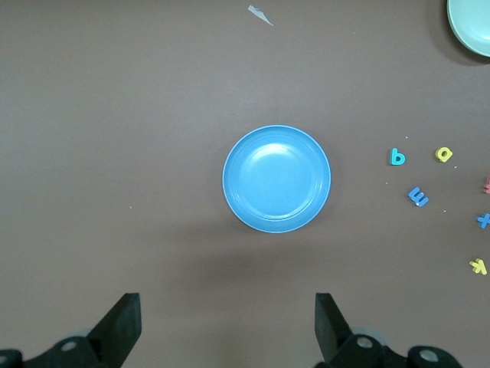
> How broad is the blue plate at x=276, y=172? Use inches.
I'd estimate 8 inches.
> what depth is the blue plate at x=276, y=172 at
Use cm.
I'd estimate 56 centimeters.
